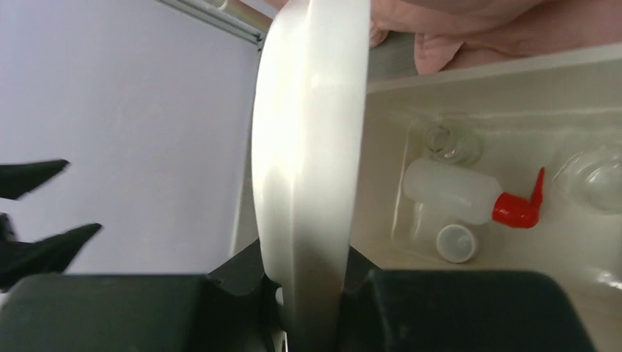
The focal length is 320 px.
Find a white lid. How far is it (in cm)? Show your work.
Position in the image: (456, 241)
Endpoints: (436, 243), (477, 243)
Size in the image = 477 - 436 = 41 px
Physical size ~ 4.6 cm
Depth = focal length * physical size / size in the image = 320 * 4.6 / 41 = 35.9 cm
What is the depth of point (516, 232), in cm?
35.6
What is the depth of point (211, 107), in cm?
85.7
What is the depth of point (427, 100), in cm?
35.6
